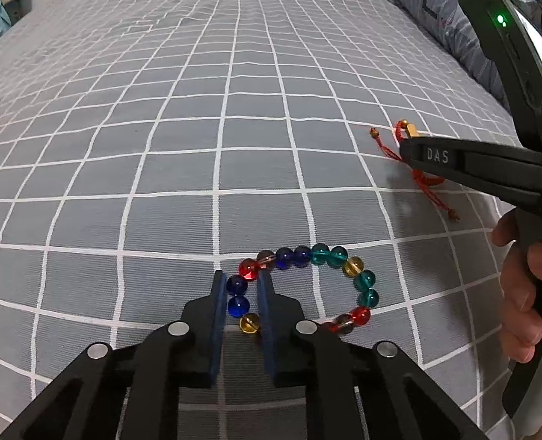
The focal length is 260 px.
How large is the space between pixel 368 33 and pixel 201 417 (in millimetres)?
627

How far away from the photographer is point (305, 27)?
381 millimetres

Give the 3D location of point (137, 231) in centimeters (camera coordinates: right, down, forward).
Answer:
(-7.0, 0.6, 12.6)

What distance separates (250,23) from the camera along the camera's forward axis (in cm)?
35.9

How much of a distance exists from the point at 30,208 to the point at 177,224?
0.112 metres

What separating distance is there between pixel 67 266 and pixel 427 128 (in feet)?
1.034

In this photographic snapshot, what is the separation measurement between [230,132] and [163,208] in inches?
3.02

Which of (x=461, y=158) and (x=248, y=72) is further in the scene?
(x=248, y=72)

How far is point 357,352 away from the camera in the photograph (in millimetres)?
74

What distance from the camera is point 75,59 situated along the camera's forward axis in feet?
0.860

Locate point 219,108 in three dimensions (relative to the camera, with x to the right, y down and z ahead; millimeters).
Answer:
(-39, -89, 194)

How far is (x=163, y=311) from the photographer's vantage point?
10.7cm

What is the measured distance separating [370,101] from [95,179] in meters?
0.251

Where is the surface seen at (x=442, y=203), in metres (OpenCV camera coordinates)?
(0.129, -0.012, 0.166)

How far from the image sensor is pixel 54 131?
0.164 m

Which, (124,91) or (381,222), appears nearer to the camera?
(381,222)

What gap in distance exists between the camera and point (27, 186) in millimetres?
129

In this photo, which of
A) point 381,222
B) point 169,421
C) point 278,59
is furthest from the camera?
point 278,59

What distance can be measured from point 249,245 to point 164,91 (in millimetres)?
171

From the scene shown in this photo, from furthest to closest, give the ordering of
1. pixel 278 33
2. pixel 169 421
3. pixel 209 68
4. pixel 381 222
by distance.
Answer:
pixel 278 33 > pixel 209 68 > pixel 381 222 > pixel 169 421

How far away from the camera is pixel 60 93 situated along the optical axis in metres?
0.200

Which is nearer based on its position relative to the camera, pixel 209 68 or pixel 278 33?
pixel 209 68

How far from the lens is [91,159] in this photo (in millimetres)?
150
